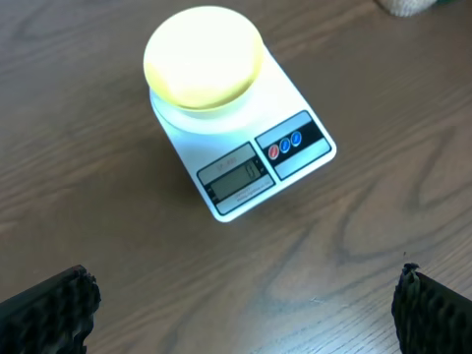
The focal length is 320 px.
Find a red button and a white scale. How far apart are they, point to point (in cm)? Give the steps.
Red button: at (272, 151), depth ≈ 34.6 cm
White scale: at (244, 161), depth ≈ 34.3 cm
Gap across the image ≈ 3.3 cm
Depth gap = 34.6 - 34.3 = 0.3 cm
Distance = √(gap across the image² + depth gap²) = √(3.3² + 0.3²) = 3.3 cm
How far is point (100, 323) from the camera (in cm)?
32.3
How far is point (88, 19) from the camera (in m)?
0.439
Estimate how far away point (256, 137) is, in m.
0.349
